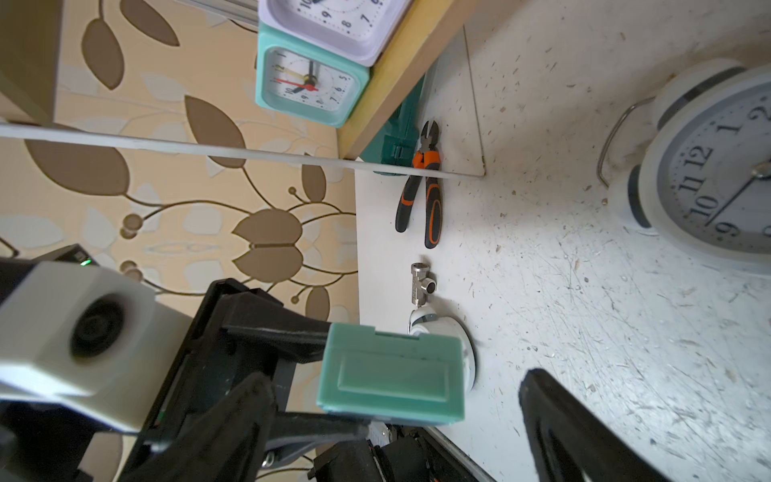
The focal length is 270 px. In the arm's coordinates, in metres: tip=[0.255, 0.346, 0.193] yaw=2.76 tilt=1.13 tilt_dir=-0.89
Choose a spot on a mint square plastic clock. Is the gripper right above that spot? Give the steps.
Mint square plastic clock: at (311, 84)
Going straight down, the gripper lands at: (438, 376)
Offset right in the image ≈ -0.090 m
Offset up in the image ≈ 0.138 m
Image right, in the arm's axes = (cos(yaw), sin(yaw)) = (cos(2.76), sin(2.76)) = (-0.928, 0.372)
Image up, in the arm's axes = (-sin(yaw), cos(yaw)) = (-0.372, -0.928)
Move = offset right * image right + offset up * image up = -0.090 * (-0.928, 0.372) + 0.138 * (-0.372, -0.928) = (0.032, -0.162) m
New position = tip + move = (0.255, 0.346) + (0.032, -0.162) = (0.287, 0.184) m
Distance to move = sqrt(0.032^2 + (-0.162)^2) = 0.165 m
Lined up (within 0.02 m)? 0.165 >= 0.02, so no
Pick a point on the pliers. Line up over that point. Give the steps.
Pliers: at (427, 159)
Going straight down, the gripper lands at: (438, 376)
Offset right in the image ≈ -0.202 m
Offset up in the image ≈ 0.141 m
Image right, in the arm's axes = (cos(yaw), sin(yaw)) = (cos(2.76), sin(2.76)) = (-0.928, 0.372)
Image up, in the arm's axes = (-sin(yaw), cos(yaw)) = (-0.372, -0.928)
Move = offset right * image right + offset up * image up = -0.202 * (-0.928, 0.372) + 0.141 * (-0.372, -0.928) = (0.135, -0.206) m
New position = tip + move = (0.255, 0.346) + (0.135, -0.206) = (0.390, 0.140) m
Distance to move = sqrt(0.135^2 + (-0.206)^2) = 0.246 m
Lined up before the move (within 0.02 m)? 0.246 >= 0.02, so no
